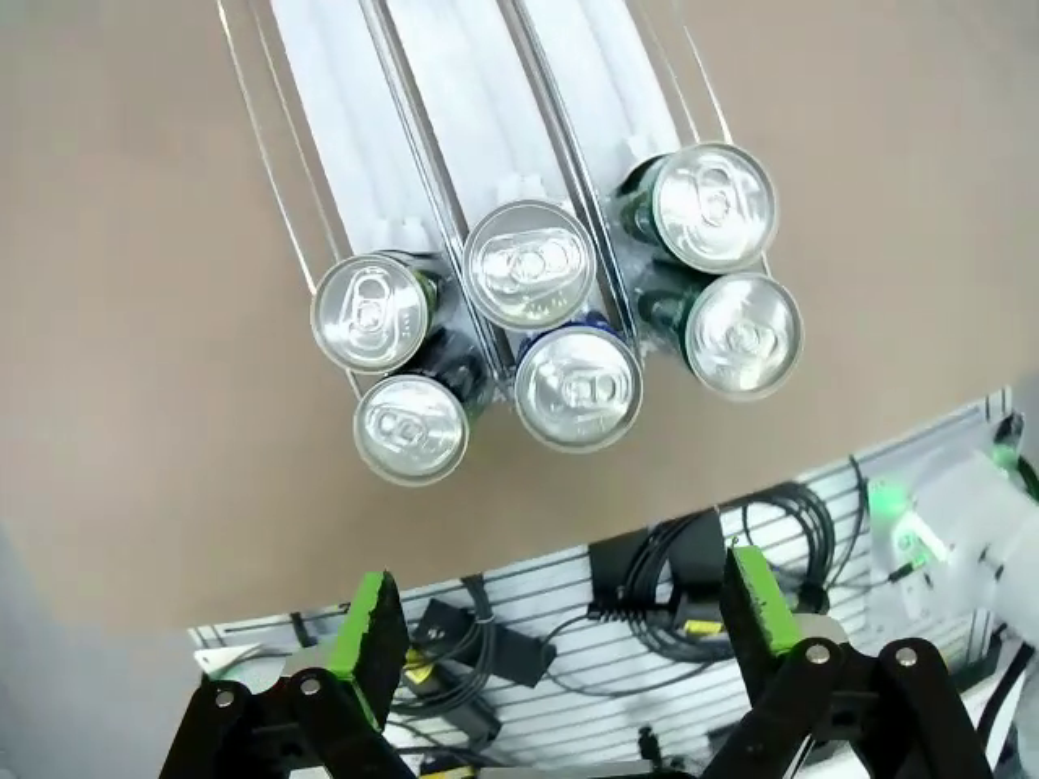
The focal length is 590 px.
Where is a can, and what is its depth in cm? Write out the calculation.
Pixel: (528, 258)
Edges: (463, 265), (594, 265)
Apparent size = 594 - 463 = 131 px
Physical size ~ 5.0 cm
Depth = focal length * physical size / apparent size = 590 * 5.0 / 131 = 22.5 cm
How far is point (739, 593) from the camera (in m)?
0.118
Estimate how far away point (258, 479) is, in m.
0.403
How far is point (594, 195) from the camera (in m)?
0.338
